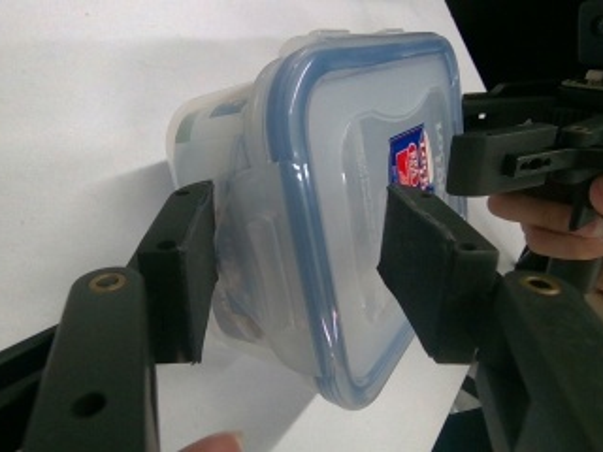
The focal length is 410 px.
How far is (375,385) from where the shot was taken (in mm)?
130

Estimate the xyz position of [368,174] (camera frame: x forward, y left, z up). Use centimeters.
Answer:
(12.1, -1.9, 1.5)

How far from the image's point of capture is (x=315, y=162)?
3.83 inches

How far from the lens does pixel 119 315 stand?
0.200 ft

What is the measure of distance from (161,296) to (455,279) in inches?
2.14

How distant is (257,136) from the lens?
90mm

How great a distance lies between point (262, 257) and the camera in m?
0.102

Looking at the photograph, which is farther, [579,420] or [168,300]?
[168,300]

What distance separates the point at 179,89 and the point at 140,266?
0.327ft

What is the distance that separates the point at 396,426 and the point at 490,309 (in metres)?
0.138

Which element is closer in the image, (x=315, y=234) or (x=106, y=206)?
(x=315, y=234)

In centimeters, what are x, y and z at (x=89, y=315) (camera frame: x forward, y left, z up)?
(6.1, 3.3, -1.4)

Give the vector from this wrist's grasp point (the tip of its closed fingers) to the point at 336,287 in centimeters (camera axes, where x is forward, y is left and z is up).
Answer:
(-0.2, -1.2, -2.0)

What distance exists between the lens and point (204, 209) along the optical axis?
91mm

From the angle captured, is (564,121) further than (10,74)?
Yes

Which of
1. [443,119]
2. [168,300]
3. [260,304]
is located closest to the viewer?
[168,300]

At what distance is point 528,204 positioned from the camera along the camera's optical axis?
0.729 ft

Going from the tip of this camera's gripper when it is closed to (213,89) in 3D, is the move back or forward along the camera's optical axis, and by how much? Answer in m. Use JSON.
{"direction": "forward", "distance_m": 0.059}

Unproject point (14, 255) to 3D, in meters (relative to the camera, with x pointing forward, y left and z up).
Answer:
(0.097, 0.072, -0.007)

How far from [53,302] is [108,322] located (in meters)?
0.054

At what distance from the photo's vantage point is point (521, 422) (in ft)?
0.215

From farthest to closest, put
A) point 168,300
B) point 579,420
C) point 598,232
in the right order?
point 598,232
point 168,300
point 579,420

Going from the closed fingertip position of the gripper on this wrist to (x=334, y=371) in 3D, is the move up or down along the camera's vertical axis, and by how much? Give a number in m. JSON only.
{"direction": "down", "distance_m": 0.042}

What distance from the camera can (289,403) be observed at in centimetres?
14.7

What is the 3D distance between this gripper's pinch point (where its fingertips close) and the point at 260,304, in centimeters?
2.7

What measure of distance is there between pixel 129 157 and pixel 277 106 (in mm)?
66

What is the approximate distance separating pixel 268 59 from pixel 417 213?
0.144 m
